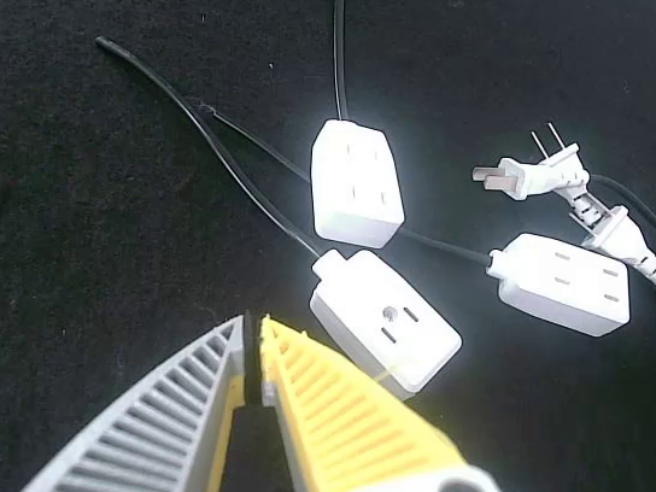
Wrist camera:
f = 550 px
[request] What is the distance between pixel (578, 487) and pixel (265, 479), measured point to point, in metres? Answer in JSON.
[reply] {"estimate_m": 0.115}
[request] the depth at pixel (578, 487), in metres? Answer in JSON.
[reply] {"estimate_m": 0.201}
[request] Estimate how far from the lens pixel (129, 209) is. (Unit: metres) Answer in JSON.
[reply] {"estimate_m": 0.192}
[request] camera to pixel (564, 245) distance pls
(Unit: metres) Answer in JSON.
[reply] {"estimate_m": 0.227}
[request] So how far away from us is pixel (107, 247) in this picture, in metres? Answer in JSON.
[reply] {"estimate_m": 0.184}
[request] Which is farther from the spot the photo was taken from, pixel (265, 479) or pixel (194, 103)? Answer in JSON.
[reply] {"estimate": "pixel (194, 103)"}
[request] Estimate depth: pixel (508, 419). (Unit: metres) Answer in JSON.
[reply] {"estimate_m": 0.204}
